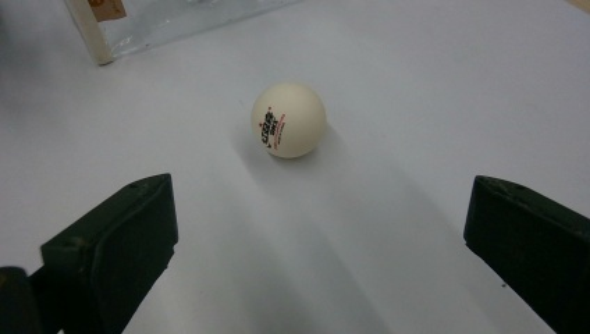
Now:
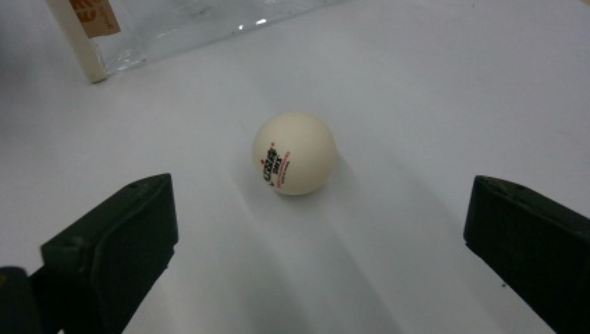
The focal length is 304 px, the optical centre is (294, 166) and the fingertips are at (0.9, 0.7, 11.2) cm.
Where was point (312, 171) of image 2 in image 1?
[305, 133]
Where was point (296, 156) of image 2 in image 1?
[290, 118]
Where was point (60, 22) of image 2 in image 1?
[71, 8]
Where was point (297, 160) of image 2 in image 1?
[291, 122]
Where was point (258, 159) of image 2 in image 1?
[256, 123]
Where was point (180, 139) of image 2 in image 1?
[183, 116]
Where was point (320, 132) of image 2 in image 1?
[311, 99]
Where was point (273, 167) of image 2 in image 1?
[270, 129]
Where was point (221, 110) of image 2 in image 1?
[221, 88]
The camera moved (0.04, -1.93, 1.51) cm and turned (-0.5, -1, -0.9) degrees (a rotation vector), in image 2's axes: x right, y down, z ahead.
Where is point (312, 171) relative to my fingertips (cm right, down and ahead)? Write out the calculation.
Same point in image 1: (305, 133)
Lens distortion: small
With the camera's turn undone = (305, 133) rotated by (0.5, 1, 0.9) degrees = (311, 131)
Disparity in y = 131 - 171 = -40 px
Pixels from centre = 131 - 166 = -35 px
Depth = (focal length · move down - pixels from centre · move ahead) / disparity = (304 · (-1.93) - (-35) · 1.51) / (-40) = (-586.72 - (-52.85)) / (-40) = -533.87 / (-40) = 13.3 cm
Right of the camera = (x - centre x) · depth / focal length = (312 - 294) · 13.3 / 304 = 0.8 cm
Down from the camera = (y - centre y) · depth / focal length = (171 - 166) · 13.3 / 304 = 0.2 cm
From the fingertips = (right, down, depth) - fingertips = (0.8, 0.2, 13.3) - (0.9, 0.7, 11.2) = (-0.1, -0.5, 2.1) cm
Would closing now pinch that exact spot? no
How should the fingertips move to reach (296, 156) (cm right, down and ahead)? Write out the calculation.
Same point in image 1: (290, 118)
Lens distortion: small
With the camera's turn undone = (290, 118) rotated by (0.5, 1, 0.9) degrees = (296, 115)
Disparity in y = 115 - 156 = -41 px
Pixels from centre = 115 - 166 = -51 px
Depth = (focal length · move down - pixels from centre · move ahead) / disparity = (304 · (-1.93) - (-51) · 1.51) / (-41) = (-586.72 - (-77.01)) / (-41) = -509.71 / (-41) = 12.4 cm
Right of the camera = (x - centre x) · depth / focal length = (296 - 294) · 12.4 / 304 = 0.1 cm
Down from the camera = (y - centre y) · depth / focal length = (156 - 166) · 12.4 / 304 = -0.4 cm
From the fingertips = (right, down, depth) - fingertips = (0.1, -0.4, 12.4) - (0.9, 0.7, 11.2) = (-0.8, -1.1, 1.2) cm
Would closing now pinch that exact spot? maybe
